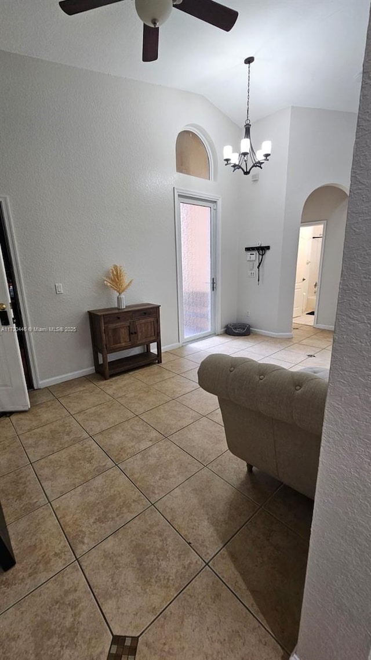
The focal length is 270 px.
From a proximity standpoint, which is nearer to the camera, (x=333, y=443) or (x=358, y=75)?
(x=333, y=443)

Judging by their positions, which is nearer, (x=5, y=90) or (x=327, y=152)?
(x=5, y=90)

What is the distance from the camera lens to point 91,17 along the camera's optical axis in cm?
237

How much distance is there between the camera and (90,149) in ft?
10.4

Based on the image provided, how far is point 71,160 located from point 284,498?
12.2 feet

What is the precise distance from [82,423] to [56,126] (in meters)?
3.06

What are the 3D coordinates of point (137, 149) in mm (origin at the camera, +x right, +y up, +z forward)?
(-622, 2313, 3533)

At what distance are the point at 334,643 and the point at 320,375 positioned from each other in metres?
1.21

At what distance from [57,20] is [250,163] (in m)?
3.32

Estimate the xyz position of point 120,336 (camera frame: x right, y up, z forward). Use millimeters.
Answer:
(-801, -83, 3406)

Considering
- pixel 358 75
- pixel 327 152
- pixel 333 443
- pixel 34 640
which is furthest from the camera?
pixel 327 152

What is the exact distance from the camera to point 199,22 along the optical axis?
265 centimetres

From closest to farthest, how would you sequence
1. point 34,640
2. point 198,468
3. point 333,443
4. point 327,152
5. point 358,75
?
1. point 333,443
2. point 34,640
3. point 198,468
4. point 358,75
5. point 327,152

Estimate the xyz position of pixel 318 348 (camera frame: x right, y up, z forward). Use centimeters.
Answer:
(209, -30, 432)

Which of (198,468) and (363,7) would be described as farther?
(363,7)

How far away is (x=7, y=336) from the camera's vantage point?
2.53 m

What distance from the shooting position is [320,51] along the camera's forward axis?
3.15 meters

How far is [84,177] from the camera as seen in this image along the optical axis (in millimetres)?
3176

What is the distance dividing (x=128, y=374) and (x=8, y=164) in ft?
8.39

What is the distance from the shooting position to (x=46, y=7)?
7.30 feet

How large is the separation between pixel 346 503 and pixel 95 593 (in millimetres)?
1197

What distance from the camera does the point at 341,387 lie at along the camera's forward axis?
67cm

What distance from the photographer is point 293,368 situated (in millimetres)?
3570
